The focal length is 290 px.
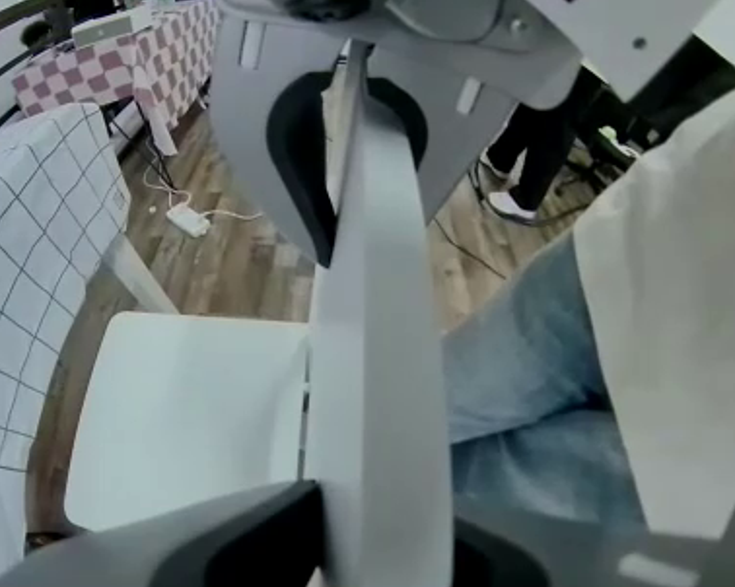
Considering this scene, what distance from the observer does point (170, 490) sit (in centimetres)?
32.1

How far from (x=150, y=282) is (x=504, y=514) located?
806mm

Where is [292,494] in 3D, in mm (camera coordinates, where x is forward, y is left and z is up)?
(83, 25, -69)

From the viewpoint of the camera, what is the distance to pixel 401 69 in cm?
7.6

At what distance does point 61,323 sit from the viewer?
30.3 cm

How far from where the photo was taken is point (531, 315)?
0.25 meters

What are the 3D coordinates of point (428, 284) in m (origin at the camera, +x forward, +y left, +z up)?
(0.087, -0.018, 0.003)

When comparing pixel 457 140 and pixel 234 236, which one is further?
pixel 234 236

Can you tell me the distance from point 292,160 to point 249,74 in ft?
0.11

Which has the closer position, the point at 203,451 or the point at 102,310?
the point at 203,451

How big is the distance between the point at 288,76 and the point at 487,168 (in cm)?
192.9

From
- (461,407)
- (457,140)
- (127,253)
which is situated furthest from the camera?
(127,253)

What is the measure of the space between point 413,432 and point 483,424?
307 millimetres

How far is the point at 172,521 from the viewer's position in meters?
0.05

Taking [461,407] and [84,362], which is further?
[84,362]

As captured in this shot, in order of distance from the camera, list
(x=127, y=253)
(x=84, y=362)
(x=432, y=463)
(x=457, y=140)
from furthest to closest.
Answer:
1. (x=84, y=362)
2. (x=127, y=253)
3. (x=457, y=140)
4. (x=432, y=463)

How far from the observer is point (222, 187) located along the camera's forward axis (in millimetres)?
1256

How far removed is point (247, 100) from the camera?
0.08 m

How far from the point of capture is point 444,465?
0.06 m

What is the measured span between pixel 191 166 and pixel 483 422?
5.450 ft

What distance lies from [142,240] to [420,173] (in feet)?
4.46

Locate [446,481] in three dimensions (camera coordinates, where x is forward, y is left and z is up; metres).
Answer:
(0.056, -0.018, -0.041)

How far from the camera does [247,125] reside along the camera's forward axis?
3.44 inches
